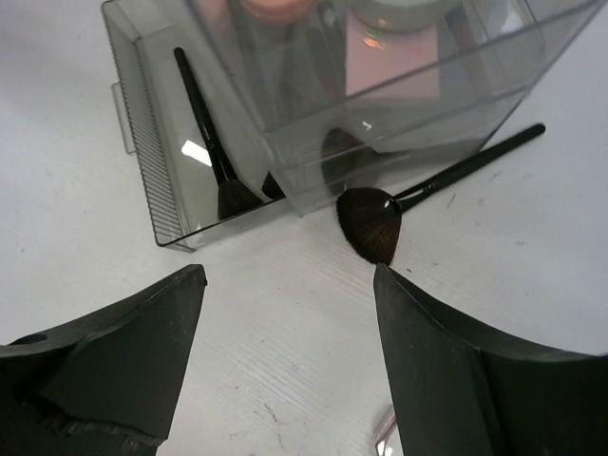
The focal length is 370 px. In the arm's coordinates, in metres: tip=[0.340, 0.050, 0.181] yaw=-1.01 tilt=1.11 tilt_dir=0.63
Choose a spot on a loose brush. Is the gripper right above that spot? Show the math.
Loose brush: pixel (370, 223)
Spot straight below the gripper: (324, 296)
Gap right in the image ~ 0.040 m
Gap up in the image ~ 0.058 m
Image right, in the arm's axes = (cos(yaw), sin(yaw)) = (cos(-1.01), sin(-1.01)) = (0.532, -0.847)
Image up, in the arm's axes = (-sin(yaw), cos(yaw)) = (0.847, 0.532)
Move = gap right * image right + gap up * image up = 0.040 * (0.532, -0.847) + 0.058 * (0.847, 0.532) = (0.070, -0.003) m
New position = tip + move = (0.340, 0.050) + (0.070, -0.003) = (0.410, 0.047) m
Distance to move = sqrt(0.070**2 + (-0.003)**2) = 0.070 m
Lined up (within 0.02 m)? 0.070 >= 0.02, so no
